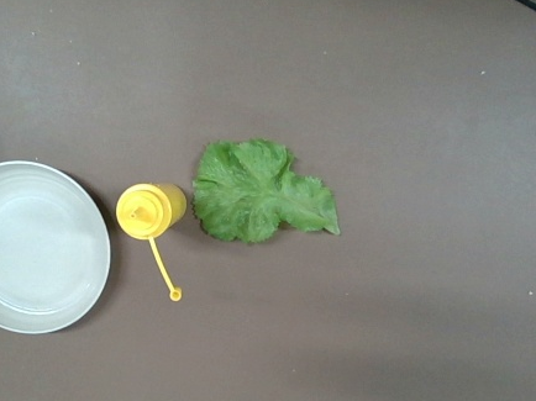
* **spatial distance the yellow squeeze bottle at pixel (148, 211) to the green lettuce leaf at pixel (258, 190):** 7 inches.
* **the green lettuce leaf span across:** 6 inches.
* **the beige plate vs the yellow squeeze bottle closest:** The yellow squeeze bottle.
